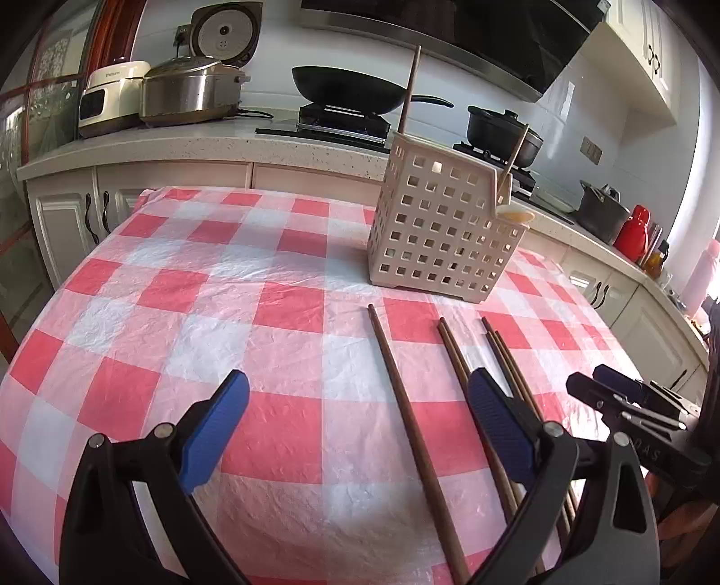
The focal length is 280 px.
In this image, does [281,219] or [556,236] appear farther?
[556,236]

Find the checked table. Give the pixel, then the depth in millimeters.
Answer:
(179,315), 190 millimeters

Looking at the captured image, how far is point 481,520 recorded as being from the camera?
4.56 inches

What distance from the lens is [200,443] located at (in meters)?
0.068

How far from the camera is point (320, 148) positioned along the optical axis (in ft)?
1.251

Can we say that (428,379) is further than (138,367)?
Yes

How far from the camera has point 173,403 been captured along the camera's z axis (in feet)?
0.442

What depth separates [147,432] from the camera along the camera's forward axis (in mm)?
114

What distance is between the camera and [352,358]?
202mm

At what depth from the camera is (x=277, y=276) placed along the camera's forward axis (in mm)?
257

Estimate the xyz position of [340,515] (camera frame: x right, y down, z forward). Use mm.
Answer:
(-10, 115, 113)

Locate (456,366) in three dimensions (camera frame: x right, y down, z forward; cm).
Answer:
(8.0, 5.8, 21.4)

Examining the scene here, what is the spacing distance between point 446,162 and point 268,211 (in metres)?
0.263

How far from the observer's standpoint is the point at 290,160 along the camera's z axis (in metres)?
0.388

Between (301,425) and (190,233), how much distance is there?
0.263 m

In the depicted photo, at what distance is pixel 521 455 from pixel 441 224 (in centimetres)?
21.0

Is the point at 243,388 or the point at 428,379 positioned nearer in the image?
the point at 243,388

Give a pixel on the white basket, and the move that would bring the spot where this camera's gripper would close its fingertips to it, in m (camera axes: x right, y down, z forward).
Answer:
(441, 229), offset (0.076, -0.096, 0.112)

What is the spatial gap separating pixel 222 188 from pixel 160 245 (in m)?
0.201
